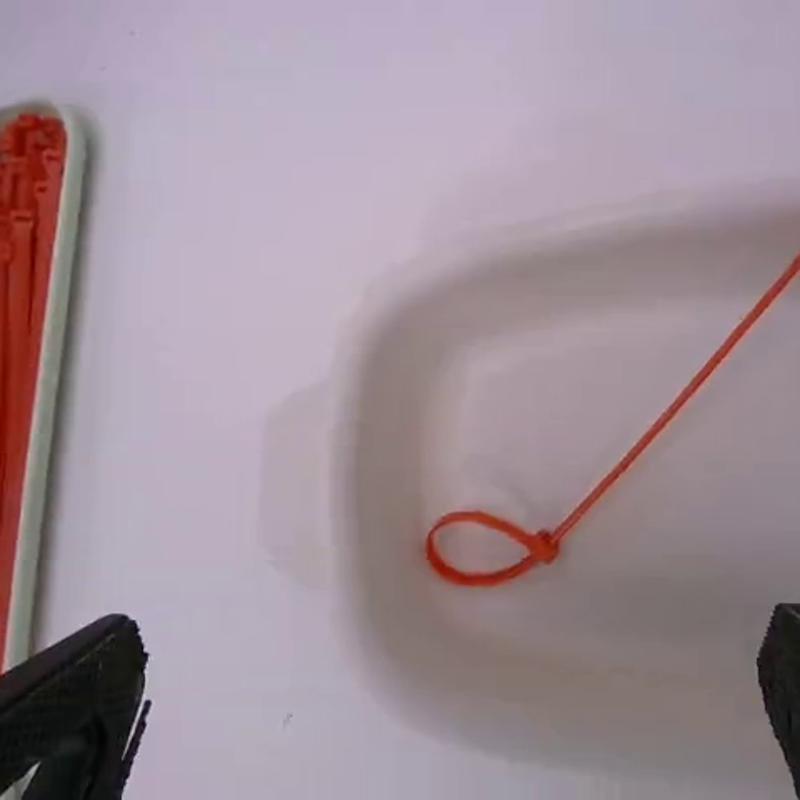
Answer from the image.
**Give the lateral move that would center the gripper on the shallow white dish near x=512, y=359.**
Right 2.0 cm

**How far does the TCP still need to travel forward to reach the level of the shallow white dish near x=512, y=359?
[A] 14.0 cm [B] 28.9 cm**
A

